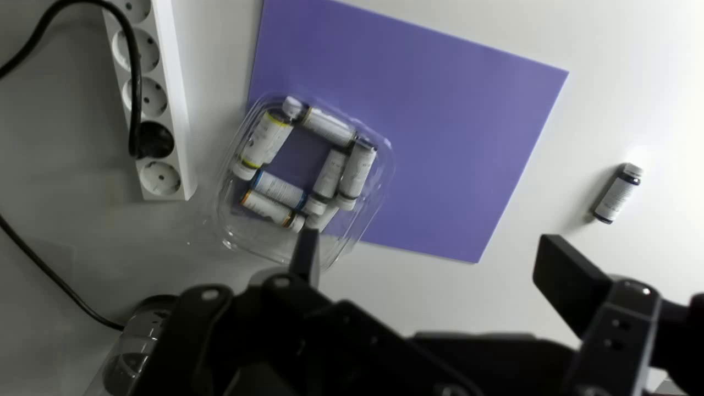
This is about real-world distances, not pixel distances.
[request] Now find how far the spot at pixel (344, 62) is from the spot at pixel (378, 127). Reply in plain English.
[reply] Roughly 0.078 metres in a straight line.
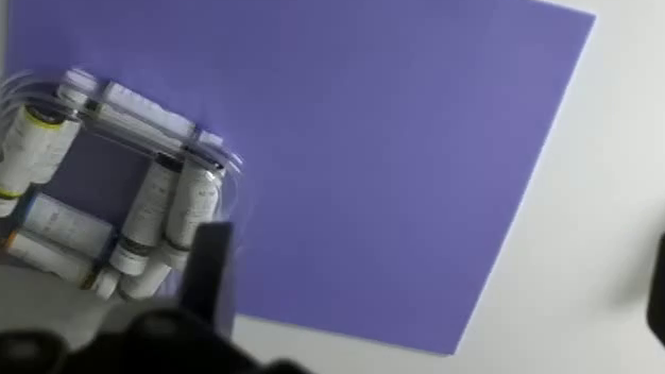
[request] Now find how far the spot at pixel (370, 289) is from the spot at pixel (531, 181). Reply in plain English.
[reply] Roughly 0.131 metres in a straight line.
